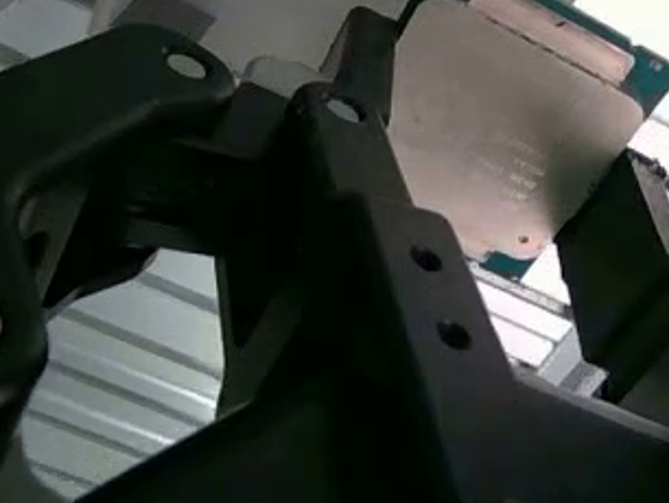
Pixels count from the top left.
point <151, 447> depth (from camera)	0.481 metres
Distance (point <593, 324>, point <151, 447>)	0.379 metres
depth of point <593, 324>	0.139 metres
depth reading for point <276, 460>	0.074 metres
